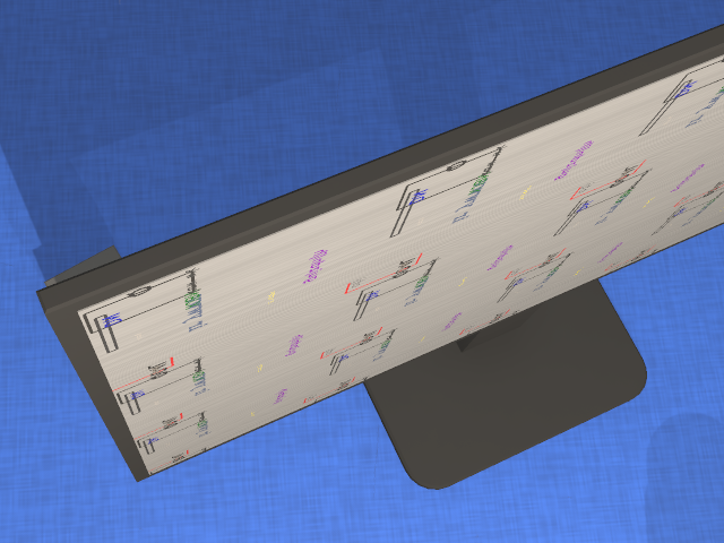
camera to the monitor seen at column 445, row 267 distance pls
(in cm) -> about 48.2 centimetres
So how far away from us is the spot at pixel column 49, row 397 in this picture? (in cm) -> about 79.2 centimetres
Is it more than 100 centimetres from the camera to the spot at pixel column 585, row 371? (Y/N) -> N
